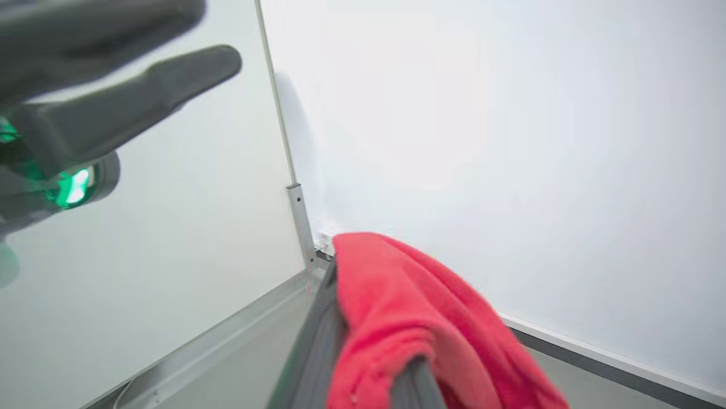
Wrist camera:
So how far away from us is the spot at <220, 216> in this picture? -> About 0.671 m.
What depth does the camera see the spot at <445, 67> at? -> About 0.552 m.
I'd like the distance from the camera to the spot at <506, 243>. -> About 0.618 m.
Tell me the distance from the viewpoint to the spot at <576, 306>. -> About 0.572 m.
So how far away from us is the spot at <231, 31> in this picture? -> About 0.558 m.
